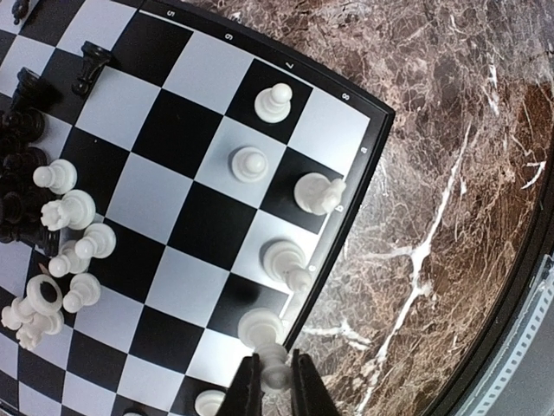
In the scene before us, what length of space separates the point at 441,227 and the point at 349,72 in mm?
115

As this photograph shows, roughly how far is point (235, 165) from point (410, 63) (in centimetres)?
13.2

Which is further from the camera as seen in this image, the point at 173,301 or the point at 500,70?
the point at 500,70

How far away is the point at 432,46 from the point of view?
16.2 cm

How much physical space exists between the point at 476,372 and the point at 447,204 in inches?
7.05

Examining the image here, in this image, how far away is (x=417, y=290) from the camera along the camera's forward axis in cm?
17.7

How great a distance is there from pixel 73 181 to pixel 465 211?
0.772 ft

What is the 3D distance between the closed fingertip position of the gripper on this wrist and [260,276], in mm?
50

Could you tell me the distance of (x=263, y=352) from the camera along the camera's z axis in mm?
90

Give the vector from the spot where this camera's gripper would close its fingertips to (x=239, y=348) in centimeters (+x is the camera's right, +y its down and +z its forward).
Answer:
(-1.8, 1.7, 4.7)

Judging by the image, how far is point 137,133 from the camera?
12.0 cm

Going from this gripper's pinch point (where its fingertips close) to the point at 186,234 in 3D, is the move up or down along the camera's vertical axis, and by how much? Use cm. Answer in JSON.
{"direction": "up", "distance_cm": 4.3}

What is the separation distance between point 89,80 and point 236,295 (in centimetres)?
12.2

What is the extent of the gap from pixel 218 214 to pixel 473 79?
0.205m

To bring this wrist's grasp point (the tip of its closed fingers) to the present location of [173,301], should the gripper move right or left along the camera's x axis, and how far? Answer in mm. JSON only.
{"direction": "left", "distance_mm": 47}

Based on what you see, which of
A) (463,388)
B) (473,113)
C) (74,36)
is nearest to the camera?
(74,36)

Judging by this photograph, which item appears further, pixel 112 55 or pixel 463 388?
pixel 463 388

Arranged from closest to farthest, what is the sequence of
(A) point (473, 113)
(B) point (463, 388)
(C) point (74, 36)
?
1. (C) point (74, 36)
2. (A) point (473, 113)
3. (B) point (463, 388)

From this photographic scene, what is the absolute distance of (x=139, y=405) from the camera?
132mm

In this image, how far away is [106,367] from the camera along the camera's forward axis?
127 millimetres

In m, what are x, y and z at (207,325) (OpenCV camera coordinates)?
(-0.030, 0.056, 0.135)

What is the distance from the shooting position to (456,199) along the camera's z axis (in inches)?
6.92

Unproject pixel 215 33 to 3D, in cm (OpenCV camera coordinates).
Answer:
(-2.6, -8.2, 12.1)

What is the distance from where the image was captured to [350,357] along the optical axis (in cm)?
17.2

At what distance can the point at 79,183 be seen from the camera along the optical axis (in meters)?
0.116

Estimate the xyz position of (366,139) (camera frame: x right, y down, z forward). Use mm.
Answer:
(48, -35, 140)
